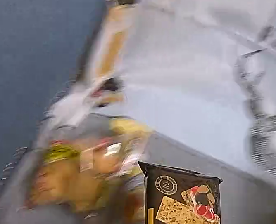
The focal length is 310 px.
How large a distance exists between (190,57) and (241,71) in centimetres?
7.9

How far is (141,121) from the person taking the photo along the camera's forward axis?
37.4 centimetres

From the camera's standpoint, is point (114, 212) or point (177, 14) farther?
point (177, 14)

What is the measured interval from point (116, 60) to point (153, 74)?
0.061m

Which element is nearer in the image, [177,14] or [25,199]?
[25,199]

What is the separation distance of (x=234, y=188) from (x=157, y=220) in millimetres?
221

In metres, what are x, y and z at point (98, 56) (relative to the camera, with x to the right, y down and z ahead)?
(-0.046, -0.064, 0.348)

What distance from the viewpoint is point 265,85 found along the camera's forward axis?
1.459 feet

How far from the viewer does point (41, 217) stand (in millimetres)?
246

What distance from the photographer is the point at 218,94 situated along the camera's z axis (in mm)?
441

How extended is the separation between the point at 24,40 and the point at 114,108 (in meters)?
0.185

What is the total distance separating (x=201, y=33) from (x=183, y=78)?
2.86 inches

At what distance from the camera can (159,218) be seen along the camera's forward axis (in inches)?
5.45

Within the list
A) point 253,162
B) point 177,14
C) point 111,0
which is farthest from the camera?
point 177,14

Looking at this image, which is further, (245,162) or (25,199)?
(245,162)

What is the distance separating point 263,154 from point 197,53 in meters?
0.174

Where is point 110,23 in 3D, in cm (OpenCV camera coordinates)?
(-3.3, -10.2, 34.1)

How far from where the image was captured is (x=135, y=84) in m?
0.437

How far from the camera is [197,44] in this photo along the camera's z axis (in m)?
0.442

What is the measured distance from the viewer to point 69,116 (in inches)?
13.43

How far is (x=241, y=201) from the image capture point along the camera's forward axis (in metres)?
0.319

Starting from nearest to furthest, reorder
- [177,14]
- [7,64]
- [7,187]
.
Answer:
[7,64]
[7,187]
[177,14]

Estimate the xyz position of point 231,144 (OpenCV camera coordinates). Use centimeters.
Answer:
(12.4, 4.1, 39.2)
